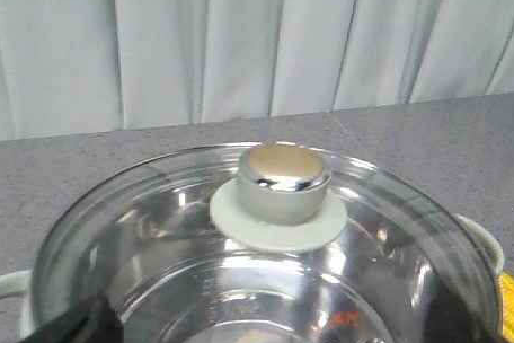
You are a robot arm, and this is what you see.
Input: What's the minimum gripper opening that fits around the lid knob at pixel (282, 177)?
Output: 4.3 cm
